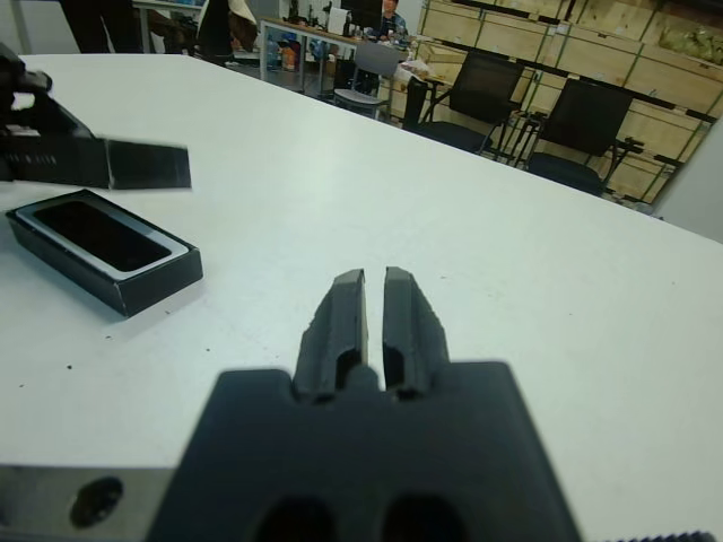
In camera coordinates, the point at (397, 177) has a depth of 42 cm.
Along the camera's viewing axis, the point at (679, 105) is 189 cm out.
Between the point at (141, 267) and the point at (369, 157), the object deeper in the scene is the point at (369, 157).
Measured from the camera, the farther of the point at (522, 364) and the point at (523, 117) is the point at (523, 117).
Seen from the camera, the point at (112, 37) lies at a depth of 172 cm.
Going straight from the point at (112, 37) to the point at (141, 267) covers 240 cm.
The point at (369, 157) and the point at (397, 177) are 7 cm apart.
